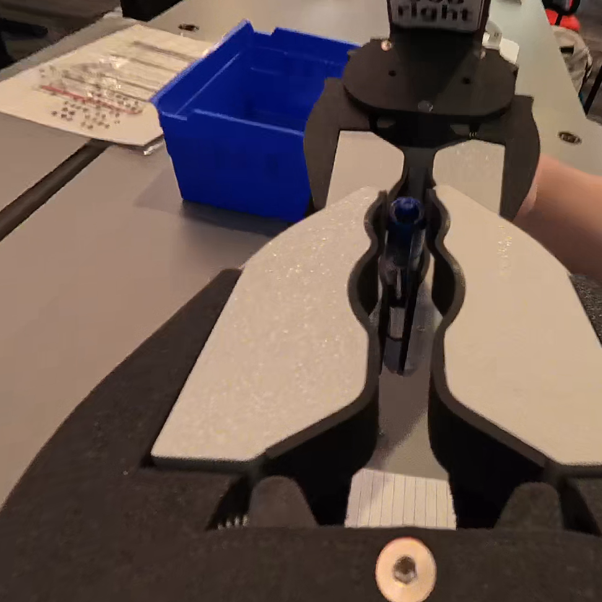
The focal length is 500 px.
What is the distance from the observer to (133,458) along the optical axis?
0.073m

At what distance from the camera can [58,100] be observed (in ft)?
1.925

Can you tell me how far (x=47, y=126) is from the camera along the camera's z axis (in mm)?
553

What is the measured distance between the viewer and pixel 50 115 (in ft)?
1.858

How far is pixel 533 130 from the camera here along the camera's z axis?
172mm

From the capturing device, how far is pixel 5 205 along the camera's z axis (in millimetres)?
470

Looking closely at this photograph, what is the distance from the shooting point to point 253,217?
0.470 metres

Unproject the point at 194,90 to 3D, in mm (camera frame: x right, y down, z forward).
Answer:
(-90, -195, 454)

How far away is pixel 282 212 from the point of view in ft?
1.505

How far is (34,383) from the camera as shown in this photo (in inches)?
14.17
